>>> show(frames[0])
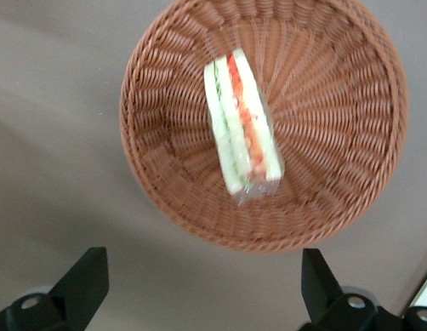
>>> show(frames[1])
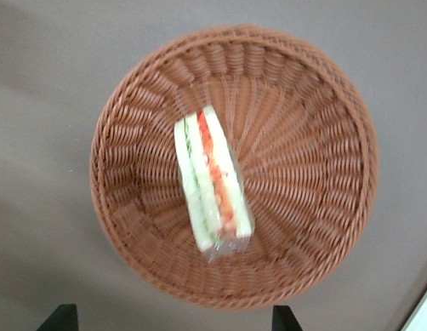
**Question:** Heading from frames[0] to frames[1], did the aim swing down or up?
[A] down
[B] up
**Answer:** [B] up

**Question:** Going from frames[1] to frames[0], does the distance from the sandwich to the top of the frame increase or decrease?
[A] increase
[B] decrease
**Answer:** [B] decrease

